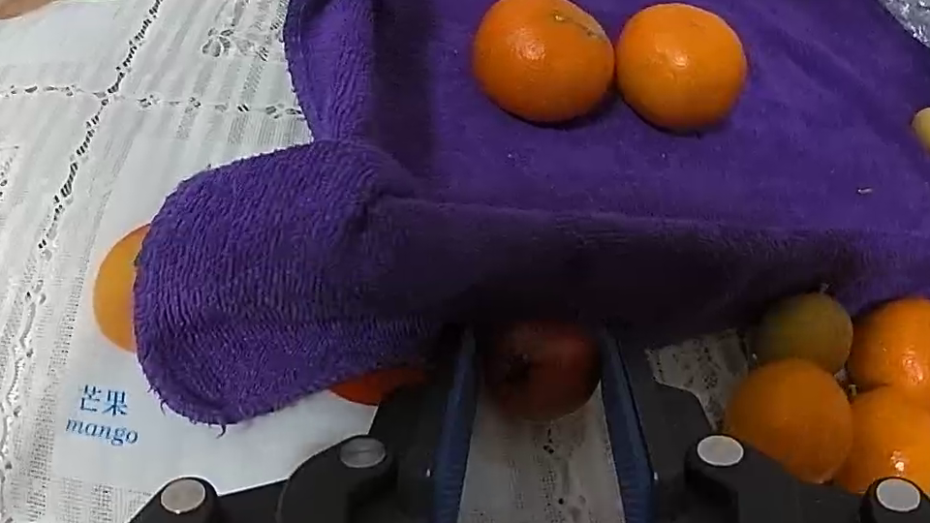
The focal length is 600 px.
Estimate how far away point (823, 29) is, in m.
0.303
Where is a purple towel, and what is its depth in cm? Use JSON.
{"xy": [302, 269], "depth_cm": 9.4}
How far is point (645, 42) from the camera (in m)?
0.175
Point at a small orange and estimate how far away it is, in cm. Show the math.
Location: (539, 55)
Endpoints: (477, 28), (609, 88)
Span in the image = sqrt((609 - 477)**2 + (88 - 28)**2) = 145 px
Real span ~ 4.1 cm
Distance = focal length * real span / span in the image = 600 * 4.1 / 145 = 17.0 cm
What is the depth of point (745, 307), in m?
0.140
